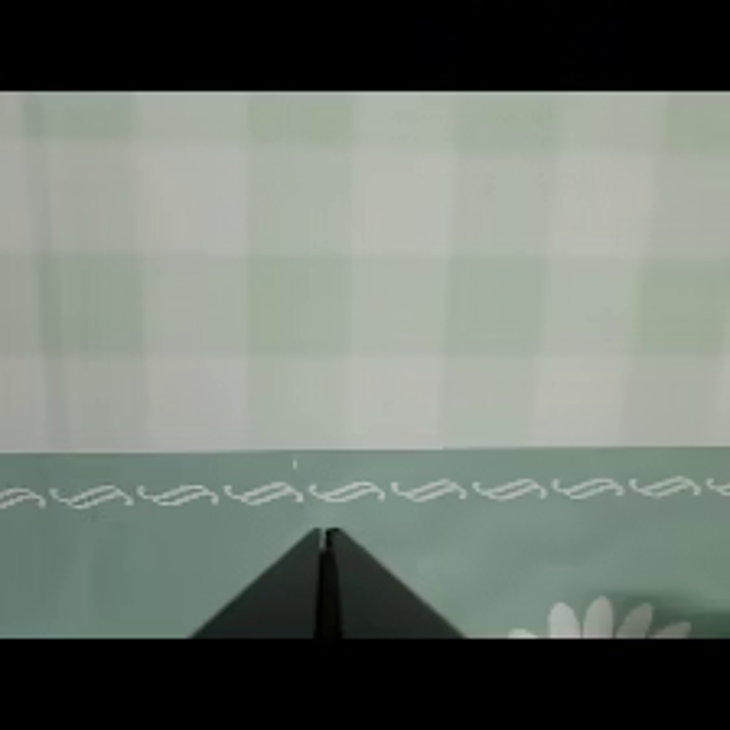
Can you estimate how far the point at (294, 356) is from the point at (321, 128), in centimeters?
9.2 cm or so.
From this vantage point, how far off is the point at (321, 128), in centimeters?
About 29.2 cm from the camera.
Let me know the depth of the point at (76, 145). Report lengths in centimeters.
That's 28.5 cm.
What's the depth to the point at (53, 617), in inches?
The camera is 13.2 in from the point at (53, 617).
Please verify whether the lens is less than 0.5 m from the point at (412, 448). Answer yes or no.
Yes
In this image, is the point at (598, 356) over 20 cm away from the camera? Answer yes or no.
Yes
